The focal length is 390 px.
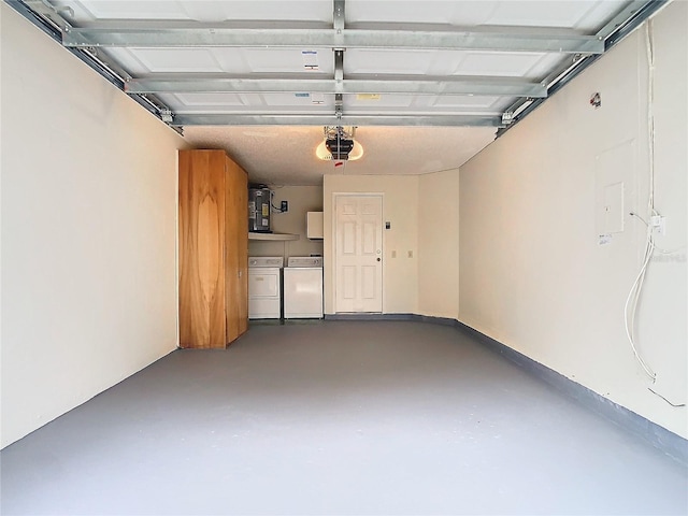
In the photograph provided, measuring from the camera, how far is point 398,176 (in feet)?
21.0

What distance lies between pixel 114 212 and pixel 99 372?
3.95ft

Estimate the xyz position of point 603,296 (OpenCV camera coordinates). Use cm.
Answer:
(165, 24, 247)

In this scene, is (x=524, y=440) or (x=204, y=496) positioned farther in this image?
(x=524, y=440)

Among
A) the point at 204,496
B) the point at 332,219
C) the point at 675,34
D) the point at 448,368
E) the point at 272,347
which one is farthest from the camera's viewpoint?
the point at 332,219

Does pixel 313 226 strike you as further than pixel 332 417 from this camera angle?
Yes

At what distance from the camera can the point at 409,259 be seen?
645cm

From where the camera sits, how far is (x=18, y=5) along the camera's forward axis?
205cm

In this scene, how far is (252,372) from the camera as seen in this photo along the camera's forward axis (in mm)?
3453

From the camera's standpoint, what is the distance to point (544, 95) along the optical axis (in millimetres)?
3061

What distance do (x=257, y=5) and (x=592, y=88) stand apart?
2203 millimetres

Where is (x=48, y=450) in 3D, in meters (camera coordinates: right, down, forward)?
(-1.51, 0.99, 1.99)

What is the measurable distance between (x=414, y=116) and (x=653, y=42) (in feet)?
6.34

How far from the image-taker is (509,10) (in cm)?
215

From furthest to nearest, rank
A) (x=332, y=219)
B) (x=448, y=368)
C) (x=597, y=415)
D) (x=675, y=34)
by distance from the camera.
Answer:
1. (x=332, y=219)
2. (x=448, y=368)
3. (x=597, y=415)
4. (x=675, y=34)

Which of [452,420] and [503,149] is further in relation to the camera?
[503,149]

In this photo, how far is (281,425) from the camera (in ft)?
7.65

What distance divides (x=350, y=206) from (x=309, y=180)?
0.89 m

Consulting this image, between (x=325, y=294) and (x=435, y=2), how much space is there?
4875 mm

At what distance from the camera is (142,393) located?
2869 mm

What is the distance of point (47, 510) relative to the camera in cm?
154

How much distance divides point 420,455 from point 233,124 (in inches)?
128

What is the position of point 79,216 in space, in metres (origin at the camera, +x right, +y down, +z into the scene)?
(-1.77, -0.28, 2.59)
